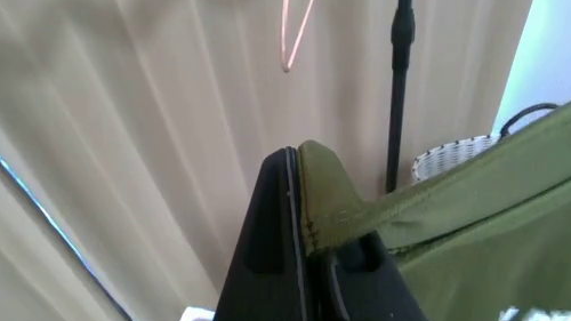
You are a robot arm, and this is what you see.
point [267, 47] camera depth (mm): 770
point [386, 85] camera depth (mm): 949
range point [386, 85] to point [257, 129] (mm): 347
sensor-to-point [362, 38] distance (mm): 839
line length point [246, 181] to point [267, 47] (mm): 295
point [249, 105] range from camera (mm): 820
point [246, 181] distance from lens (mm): 854
